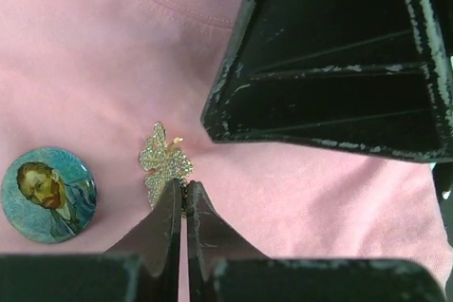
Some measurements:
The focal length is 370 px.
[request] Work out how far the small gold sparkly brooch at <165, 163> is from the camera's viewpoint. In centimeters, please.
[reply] Its depth is about 16.6 cm.
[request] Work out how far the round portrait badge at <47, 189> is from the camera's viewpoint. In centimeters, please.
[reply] Its depth is about 16.5 cm.
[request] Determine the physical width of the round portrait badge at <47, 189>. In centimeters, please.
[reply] Around 4.3 cm, I'd say.
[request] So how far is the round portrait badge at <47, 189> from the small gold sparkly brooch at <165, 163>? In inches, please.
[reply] Roughly 2.1 in.
